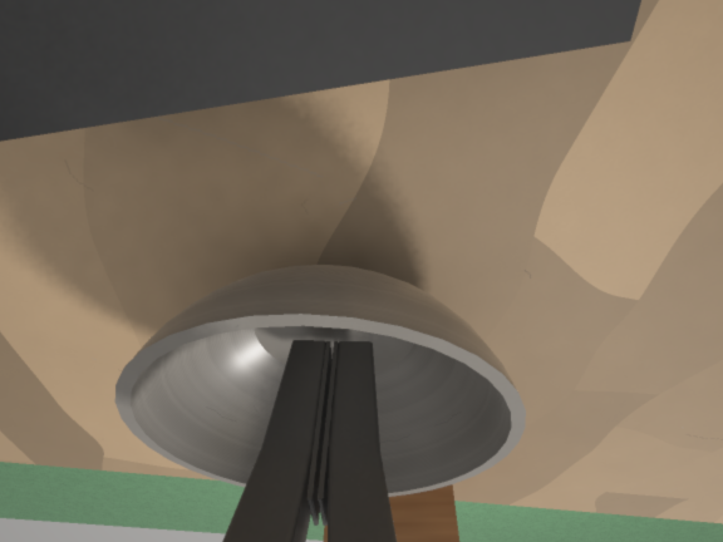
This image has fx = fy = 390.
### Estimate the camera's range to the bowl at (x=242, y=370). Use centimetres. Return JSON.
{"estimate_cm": 11.9}

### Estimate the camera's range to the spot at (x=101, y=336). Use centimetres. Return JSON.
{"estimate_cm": 12.6}

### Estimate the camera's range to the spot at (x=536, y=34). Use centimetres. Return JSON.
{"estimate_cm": 4.4}

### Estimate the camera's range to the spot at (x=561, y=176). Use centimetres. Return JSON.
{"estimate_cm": 7.9}

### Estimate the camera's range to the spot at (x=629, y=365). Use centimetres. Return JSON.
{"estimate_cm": 12.7}

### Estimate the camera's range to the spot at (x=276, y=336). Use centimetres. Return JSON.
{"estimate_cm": 11.5}

